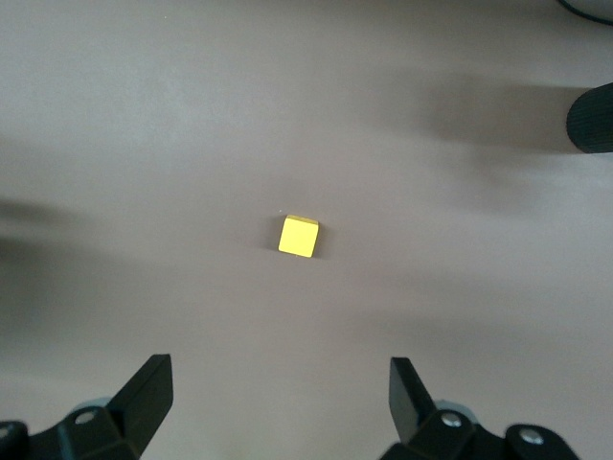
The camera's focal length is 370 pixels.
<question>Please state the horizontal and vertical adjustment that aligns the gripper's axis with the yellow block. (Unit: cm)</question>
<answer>0.0 cm right, 1.1 cm up</answer>
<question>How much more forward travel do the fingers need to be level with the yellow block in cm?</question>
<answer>approximately 37.6 cm</answer>
